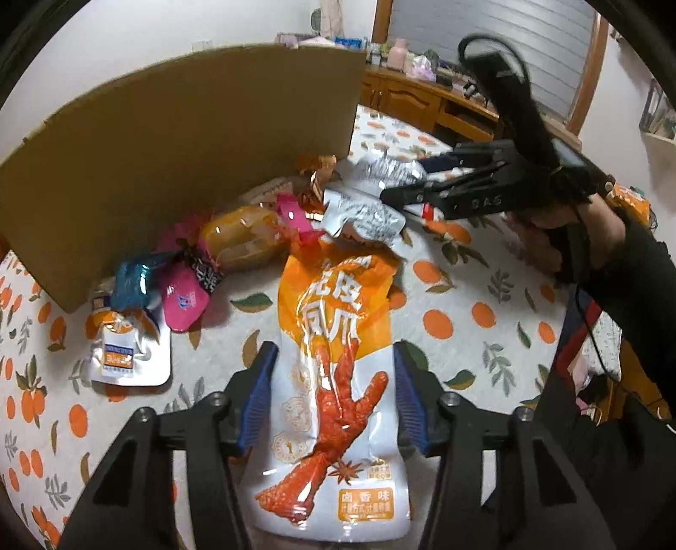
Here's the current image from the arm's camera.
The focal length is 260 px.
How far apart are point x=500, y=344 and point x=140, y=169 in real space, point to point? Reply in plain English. Taking depth into account, point x=500, y=344 and point x=140, y=169 are 0.254 m apart.
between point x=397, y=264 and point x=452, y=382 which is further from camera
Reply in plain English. Checking point x=397, y=264 against point x=452, y=382, the farther from the camera turns out to be point x=397, y=264.
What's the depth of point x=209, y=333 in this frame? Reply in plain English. The distance between the lens and point x=209, y=333 is 0.130 m.
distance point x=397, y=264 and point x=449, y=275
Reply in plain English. Taking depth into account, point x=397, y=264 and point x=449, y=275 are 0.043 m apart.
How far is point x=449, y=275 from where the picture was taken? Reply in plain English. The range from the camera to point x=449, y=275 is 0.178 m.
